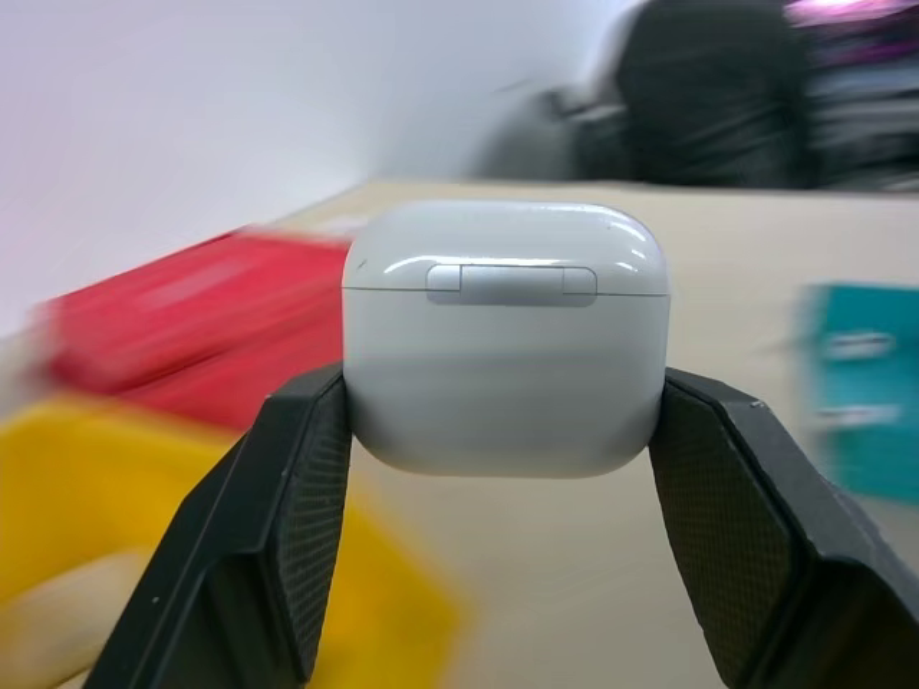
need width of the white case
around 2.0 inches
